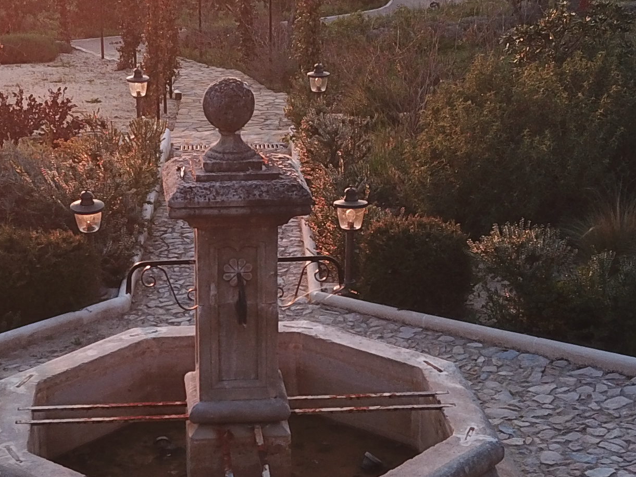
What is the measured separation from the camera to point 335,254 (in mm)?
11597

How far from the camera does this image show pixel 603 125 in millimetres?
12444

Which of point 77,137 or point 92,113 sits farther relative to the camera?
point 92,113

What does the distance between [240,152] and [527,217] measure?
5.99 meters

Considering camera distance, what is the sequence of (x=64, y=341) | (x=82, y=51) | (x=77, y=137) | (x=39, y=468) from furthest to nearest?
(x=82, y=51) > (x=77, y=137) > (x=64, y=341) > (x=39, y=468)

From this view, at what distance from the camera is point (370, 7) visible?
3158 cm

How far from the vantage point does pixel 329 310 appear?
1081 centimetres

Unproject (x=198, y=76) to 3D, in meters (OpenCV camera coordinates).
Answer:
(-2.18, -2.93, 22.75)

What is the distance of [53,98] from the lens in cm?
1701

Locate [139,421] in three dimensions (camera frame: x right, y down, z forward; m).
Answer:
(-1.08, 1.10, 7.46)

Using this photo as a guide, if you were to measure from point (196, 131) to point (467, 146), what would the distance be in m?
6.76

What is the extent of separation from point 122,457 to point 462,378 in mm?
2324

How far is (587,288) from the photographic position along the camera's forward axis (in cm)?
983

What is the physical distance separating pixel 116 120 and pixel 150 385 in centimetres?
1049

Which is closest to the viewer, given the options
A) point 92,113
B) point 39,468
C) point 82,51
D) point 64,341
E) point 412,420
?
point 39,468

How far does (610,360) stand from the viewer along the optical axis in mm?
9352

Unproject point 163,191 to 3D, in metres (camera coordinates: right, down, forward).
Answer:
(-1.77, -0.54, 14.27)

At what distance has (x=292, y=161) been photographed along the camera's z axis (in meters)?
15.3

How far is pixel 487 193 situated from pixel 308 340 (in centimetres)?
400

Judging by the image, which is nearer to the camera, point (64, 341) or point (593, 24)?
point (64, 341)

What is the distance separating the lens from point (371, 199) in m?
12.8

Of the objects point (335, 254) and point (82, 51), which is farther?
point (82, 51)

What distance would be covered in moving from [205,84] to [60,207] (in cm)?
1033
